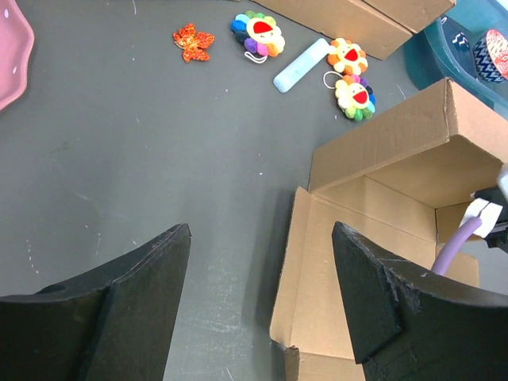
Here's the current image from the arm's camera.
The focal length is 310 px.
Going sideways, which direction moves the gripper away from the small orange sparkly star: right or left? Right.
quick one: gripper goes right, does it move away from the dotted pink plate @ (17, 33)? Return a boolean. True
